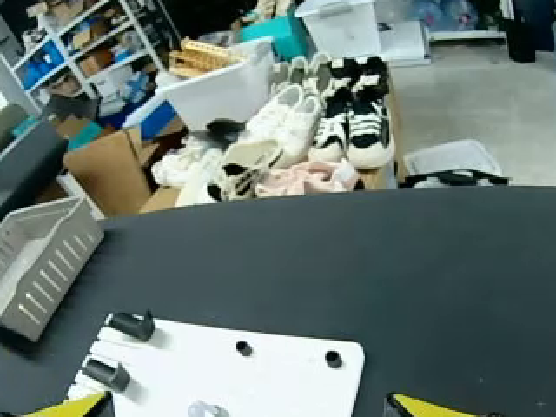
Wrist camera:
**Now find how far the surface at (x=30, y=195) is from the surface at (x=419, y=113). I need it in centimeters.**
About 203.1 centimeters

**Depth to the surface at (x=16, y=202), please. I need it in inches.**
About 46.4 inches

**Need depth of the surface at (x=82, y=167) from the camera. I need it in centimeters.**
About 162.5 centimeters

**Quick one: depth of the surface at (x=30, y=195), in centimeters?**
About 124.8 centimeters

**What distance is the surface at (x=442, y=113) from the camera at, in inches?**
About 75.7 inches

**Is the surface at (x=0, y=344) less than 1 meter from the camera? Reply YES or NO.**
YES

